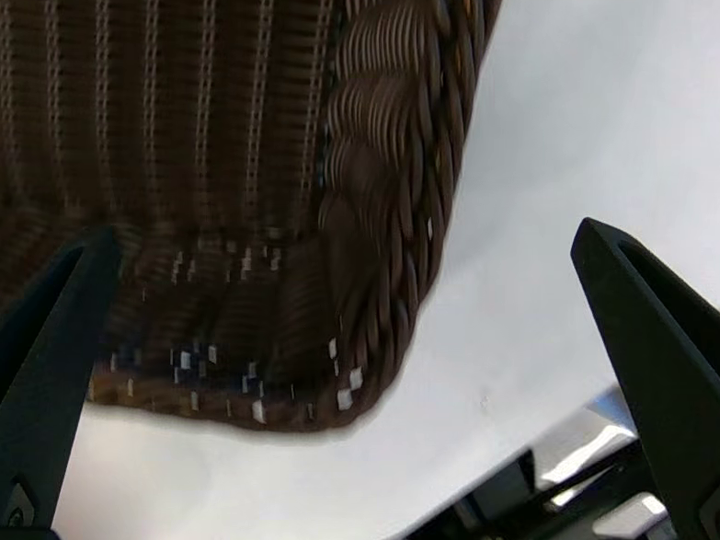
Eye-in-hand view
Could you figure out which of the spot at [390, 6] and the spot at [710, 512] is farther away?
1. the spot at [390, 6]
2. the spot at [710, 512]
1
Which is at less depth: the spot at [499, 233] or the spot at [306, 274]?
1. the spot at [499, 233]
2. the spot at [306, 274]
2
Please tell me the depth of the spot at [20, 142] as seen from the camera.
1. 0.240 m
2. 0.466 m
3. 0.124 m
1
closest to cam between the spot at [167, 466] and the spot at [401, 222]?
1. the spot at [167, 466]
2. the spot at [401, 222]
2
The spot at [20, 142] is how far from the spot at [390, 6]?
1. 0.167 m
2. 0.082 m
1
